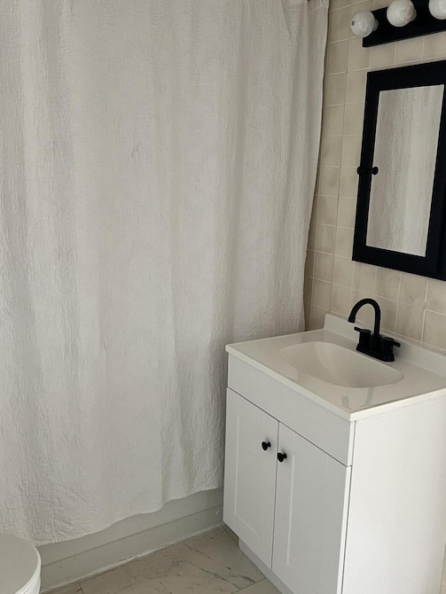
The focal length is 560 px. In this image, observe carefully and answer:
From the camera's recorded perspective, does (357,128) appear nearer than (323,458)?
No

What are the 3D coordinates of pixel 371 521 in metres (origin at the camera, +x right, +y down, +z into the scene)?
(0.44, 0.67, 1.71)

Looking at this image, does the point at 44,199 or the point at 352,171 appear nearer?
the point at 44,199

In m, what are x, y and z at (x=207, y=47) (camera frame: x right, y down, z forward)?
(-0.05, -0.87, 1.94)

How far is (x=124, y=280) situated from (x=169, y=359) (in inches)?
13.9

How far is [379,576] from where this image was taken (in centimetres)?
178

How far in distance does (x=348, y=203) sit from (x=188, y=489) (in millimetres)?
1300

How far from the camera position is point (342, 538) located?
5.45ft

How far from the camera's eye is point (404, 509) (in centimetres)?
178

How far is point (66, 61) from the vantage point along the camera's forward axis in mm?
1710

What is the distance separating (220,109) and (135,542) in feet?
5.53

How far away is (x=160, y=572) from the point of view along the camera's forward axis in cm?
218

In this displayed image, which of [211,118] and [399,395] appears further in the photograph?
[211,118]

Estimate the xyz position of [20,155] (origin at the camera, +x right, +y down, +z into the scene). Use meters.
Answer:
(-0.61, -0.43, 1.70)

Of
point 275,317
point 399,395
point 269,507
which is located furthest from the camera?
point 275,317

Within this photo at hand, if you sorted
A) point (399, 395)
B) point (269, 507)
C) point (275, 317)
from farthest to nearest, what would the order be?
point (275, 317), point (269, 507), point (399, 395)

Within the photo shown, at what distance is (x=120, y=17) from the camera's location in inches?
69.9

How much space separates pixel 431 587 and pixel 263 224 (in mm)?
1412

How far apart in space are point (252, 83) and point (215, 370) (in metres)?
1.10

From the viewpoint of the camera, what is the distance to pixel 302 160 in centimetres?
225

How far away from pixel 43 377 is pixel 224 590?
1034 mm

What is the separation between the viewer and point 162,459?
2.17 m

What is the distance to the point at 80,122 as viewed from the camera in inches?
69.4
